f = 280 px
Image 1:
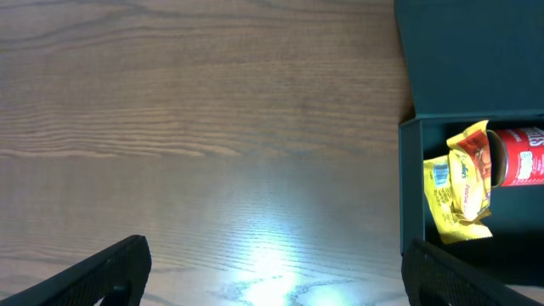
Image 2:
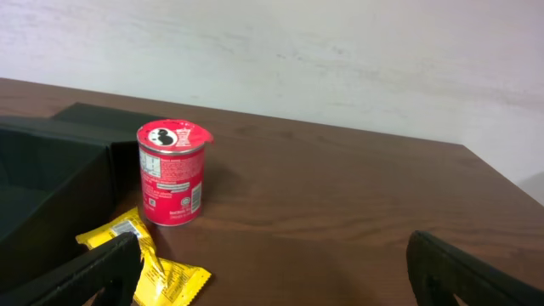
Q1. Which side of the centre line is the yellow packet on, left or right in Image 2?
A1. left

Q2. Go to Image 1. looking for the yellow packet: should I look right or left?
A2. right

